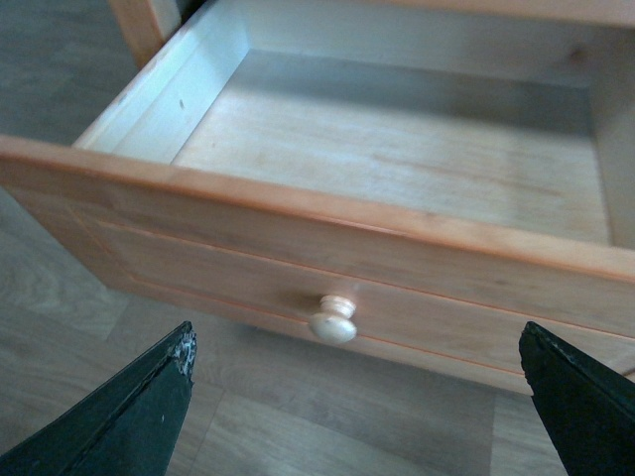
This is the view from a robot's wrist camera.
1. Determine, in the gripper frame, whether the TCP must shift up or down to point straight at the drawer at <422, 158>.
down
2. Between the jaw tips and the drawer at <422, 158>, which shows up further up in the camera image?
the drawer at <422, 158>
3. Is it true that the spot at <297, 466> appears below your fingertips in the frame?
yes
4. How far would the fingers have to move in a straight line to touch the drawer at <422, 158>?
24.8 cm
